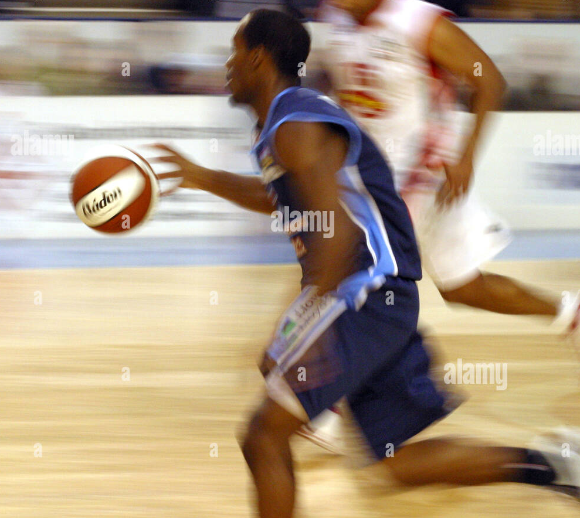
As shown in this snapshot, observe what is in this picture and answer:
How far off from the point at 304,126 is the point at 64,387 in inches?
185

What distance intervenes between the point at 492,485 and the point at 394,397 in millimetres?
1454

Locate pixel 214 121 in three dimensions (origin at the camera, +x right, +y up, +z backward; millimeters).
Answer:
(-636, 1165, -18202)

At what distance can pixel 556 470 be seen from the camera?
5815 millimetres

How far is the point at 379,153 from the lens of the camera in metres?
5.63

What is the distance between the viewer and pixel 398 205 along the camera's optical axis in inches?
221

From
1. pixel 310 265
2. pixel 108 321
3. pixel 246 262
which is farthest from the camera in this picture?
pixel 246 262

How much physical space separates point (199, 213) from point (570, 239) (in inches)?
127

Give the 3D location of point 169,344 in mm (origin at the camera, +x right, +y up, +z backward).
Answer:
(-642, -459, -11483)

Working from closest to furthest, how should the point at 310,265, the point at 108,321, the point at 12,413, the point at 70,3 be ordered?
1. the point at 310,265
2. the point at 12,413
3. the point at 108,321
4. the point at 70,3

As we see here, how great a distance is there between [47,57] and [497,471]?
1331 cm

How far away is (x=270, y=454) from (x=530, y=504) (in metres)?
1.90

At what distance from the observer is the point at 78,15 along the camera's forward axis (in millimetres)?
20471

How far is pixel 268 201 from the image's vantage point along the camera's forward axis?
6.41m

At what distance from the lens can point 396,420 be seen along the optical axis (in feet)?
18.1

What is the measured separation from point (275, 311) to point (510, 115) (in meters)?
6.68

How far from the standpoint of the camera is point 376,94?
794 centimetres

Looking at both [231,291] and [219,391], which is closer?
[219,391]

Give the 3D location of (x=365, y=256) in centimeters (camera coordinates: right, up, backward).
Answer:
(19, 1, -543)

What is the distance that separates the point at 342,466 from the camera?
302 inches

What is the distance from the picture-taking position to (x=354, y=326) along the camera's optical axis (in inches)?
209

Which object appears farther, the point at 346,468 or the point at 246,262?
the point at 246,262

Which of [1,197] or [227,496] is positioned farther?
[1,197]
